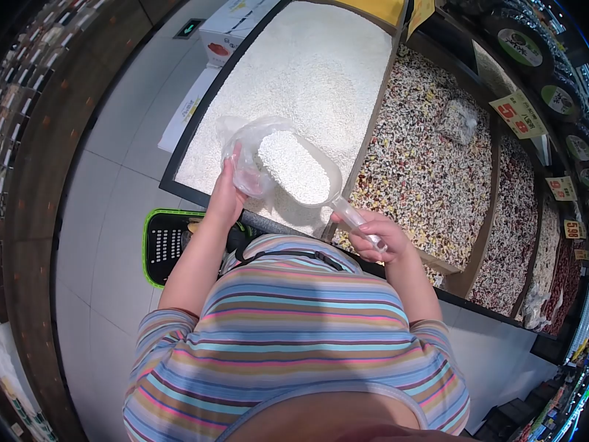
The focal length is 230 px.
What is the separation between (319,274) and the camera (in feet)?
0.938

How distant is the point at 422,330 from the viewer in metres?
0.289

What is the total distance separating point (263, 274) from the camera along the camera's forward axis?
10.38 inches

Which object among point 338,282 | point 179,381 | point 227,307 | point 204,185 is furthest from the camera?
point 204,185

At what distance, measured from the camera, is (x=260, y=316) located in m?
0.223

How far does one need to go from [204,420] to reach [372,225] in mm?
329

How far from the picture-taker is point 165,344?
18.3 cm

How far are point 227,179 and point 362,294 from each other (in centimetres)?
26.9

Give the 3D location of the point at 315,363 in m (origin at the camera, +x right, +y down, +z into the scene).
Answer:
(0.020, 0.127, 0.173)

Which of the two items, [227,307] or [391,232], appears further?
[391,232]

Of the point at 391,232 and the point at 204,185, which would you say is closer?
the point at 391,232

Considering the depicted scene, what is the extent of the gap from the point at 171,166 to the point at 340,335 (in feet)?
1.609

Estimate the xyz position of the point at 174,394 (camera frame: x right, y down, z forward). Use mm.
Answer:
(-104, 150, 133)

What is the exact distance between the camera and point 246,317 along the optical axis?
22.1 centimetres

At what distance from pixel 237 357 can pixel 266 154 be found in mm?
322

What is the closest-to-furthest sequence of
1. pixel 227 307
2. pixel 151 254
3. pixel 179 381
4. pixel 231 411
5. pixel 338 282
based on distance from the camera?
pixel 231 411, pixel 179 381, pixel 227 307, pixel 338 282, pixel 151 254

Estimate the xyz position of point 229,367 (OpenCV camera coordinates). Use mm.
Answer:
(-56, 129, 163)

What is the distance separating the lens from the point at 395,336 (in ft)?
0.703

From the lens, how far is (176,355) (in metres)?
0.171

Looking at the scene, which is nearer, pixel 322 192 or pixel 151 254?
pixel 322 192

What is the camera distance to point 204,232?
1.172 feet

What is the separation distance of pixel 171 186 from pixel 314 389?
0.490 metres

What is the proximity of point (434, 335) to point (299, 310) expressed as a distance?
23.1cm
